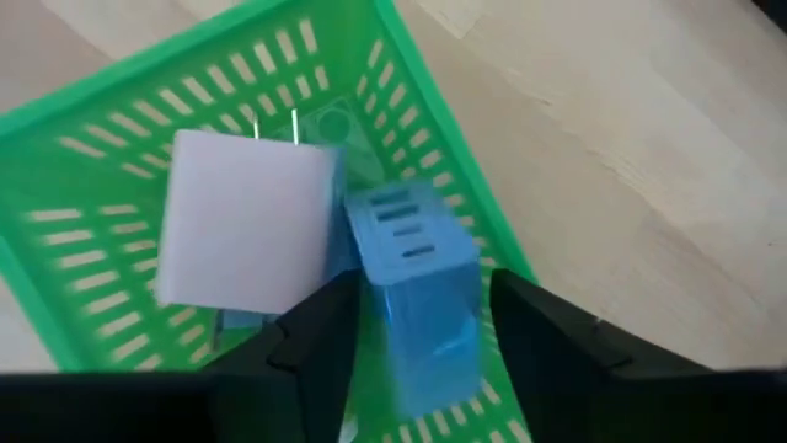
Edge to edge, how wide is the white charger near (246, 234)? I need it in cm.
around 4.1 cm
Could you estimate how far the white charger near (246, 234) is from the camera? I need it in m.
around 0.099 m
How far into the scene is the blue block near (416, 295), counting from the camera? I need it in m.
around 0.093 m
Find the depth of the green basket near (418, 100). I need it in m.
around 0.108 m
